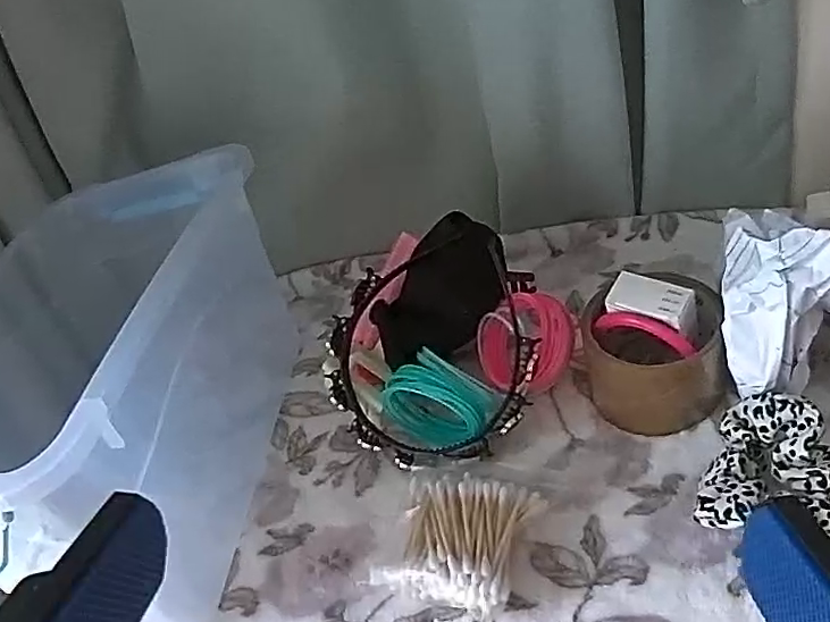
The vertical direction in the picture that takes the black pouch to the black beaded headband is down.
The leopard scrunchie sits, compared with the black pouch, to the right in the photo.
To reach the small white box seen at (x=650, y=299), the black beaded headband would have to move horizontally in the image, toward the right.
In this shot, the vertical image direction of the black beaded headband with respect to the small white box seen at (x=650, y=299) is down.
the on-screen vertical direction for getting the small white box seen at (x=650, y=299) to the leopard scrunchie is down
